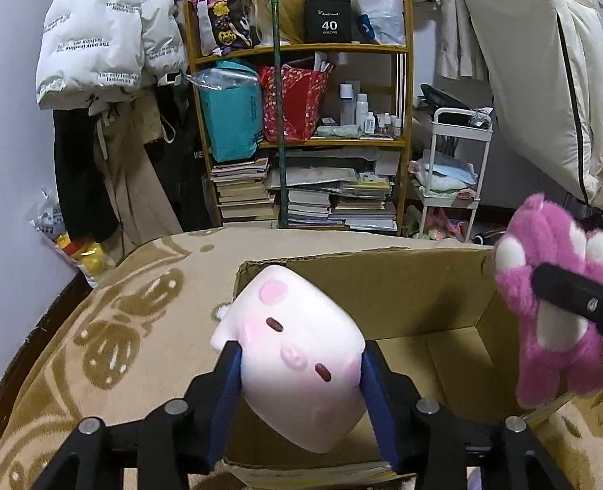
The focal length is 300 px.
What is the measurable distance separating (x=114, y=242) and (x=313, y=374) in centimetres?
105.6

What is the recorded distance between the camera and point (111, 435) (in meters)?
0.060

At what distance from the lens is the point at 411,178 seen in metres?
0.975

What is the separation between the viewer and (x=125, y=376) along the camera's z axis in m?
0.264

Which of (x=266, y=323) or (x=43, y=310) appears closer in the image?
(x=266, y=323)

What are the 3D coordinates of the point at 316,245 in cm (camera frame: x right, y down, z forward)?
(2.2, 0.0, 45.8)

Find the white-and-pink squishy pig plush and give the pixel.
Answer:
(293, 361)

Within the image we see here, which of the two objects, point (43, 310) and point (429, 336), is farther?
point (43, 310)

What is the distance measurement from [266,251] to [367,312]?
0.735 feet

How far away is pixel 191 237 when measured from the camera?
50.6 cm

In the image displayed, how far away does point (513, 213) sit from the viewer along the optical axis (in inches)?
49.74

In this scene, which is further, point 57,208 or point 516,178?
point 516,178

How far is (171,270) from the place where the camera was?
41.1 cm

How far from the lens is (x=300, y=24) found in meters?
0.785

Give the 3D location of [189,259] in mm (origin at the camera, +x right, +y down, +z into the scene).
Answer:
(-168, 19, 436)

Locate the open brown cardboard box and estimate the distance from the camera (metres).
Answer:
(429, 289), 0.245 metres

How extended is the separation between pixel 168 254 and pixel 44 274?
0.824 meters

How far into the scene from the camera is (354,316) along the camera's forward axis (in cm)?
25.7

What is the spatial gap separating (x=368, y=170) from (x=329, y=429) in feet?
3.482
